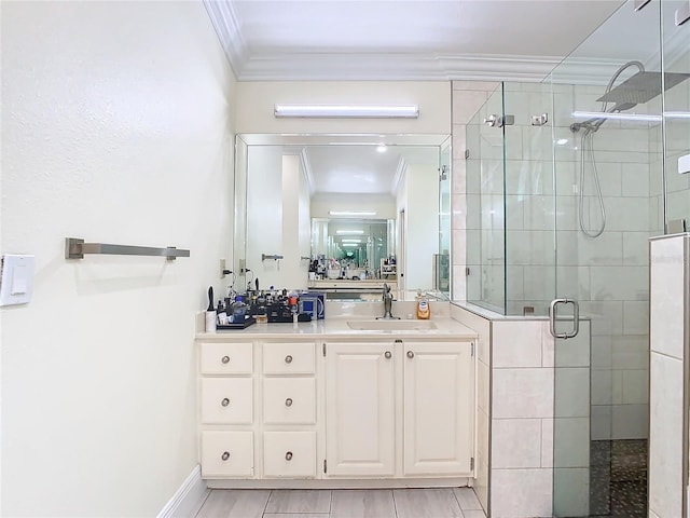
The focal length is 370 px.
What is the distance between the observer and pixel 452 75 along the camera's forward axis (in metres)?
2.55

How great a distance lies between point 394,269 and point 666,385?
1801 millimetres

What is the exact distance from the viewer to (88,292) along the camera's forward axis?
3.63 ft

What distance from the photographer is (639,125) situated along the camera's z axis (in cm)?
171

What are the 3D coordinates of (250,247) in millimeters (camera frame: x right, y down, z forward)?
(-683, -82, 2686)

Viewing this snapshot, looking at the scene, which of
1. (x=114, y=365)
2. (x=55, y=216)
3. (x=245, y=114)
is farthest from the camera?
(x=245, y=114)

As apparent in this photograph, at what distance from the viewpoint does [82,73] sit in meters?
1.06

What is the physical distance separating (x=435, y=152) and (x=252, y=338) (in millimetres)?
1805

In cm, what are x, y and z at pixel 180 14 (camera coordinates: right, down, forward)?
(-73, -109, 165)

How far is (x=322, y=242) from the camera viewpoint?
2.77 m

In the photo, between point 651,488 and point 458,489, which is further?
point 458,489

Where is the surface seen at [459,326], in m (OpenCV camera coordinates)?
(0.69, 0.40, 2.21)

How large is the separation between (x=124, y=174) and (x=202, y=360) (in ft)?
3.51

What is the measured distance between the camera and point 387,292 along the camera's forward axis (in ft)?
8.59

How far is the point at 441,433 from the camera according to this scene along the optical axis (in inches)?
77.4

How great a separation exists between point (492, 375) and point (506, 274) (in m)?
0.57

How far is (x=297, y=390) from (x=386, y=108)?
189 centimetres

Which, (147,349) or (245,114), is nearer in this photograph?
(147,349)

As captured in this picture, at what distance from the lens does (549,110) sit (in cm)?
211

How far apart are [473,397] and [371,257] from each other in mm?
1189

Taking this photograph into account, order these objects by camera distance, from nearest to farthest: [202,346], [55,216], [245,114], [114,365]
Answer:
[55,216]
[114,365]
[202,346]
[245,114]

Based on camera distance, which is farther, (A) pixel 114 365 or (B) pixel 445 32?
(B) pixel 445 32

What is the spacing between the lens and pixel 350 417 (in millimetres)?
1971
